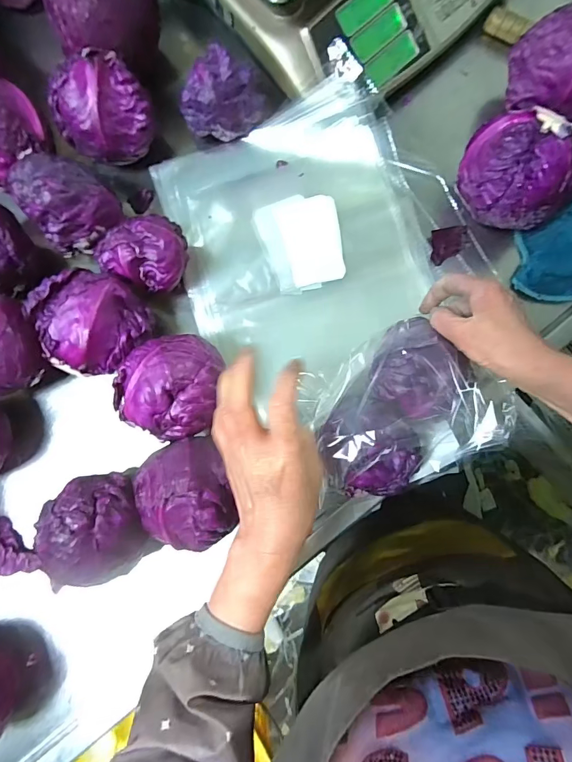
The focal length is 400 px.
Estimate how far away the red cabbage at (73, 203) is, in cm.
43.8
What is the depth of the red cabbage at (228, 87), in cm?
47.1
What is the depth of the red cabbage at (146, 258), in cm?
44.3
